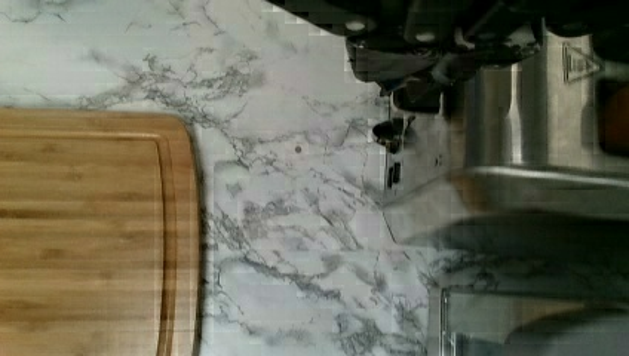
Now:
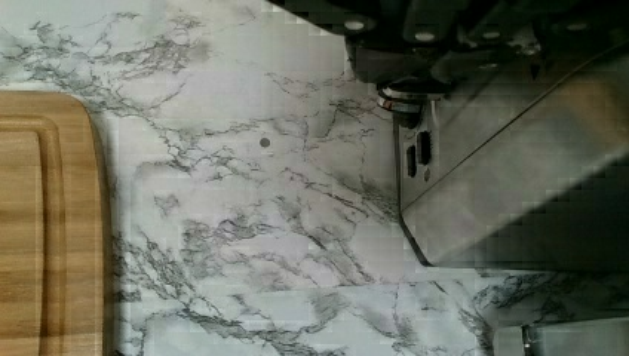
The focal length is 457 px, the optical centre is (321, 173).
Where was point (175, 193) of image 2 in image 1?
[239, 182]
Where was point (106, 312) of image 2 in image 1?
[199, 257]
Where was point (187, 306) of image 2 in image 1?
[245, 255]
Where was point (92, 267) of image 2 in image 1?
[191, 230]
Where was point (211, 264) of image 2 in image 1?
[260, 230]
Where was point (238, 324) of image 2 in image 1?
[275, 268]
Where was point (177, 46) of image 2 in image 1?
[241, 75]
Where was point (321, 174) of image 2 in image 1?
[334, 173]
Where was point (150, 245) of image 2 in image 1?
[224, 216]
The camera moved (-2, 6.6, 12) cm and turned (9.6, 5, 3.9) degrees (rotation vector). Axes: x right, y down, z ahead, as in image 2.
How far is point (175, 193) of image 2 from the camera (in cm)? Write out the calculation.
Same point in image 1: (239, 182)
Lens distortion: small
Corrected for the turn = (239, 182) rotated by (-9.6, -5, -3.9) degrees = (199, 268)
Disparity in y = 268 - 193 = 75 px
Pixels from centre = 268 - 173 = 95 px
Depth = (focal length * move down - pixels from centre * move ahead) / disparity = (457 * 6.6 - 95 * 12) / 75 = (3016.2 - 1140) / 75 = 1876.2 / 75 = 25.0 cm
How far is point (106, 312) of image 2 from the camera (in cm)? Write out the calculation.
Same point in image 1: (199, 257)
Lens distortion: small
Corrected for the turn = (199, 257) rotated by (-9.6, -5, -3.9) degrees = (157, 353)
Disparity in x = 157 - 106 = 51 px
Pixels from centre = 157 - 321 = -164 px
Depth = (focal length * move right - pixels from centre * move ahead) / disparity = (457 * (-2) - (-164) * 12) / 51 = (-914 - (-1968)) / 51 = 1054 / 51 = 20.7 cm
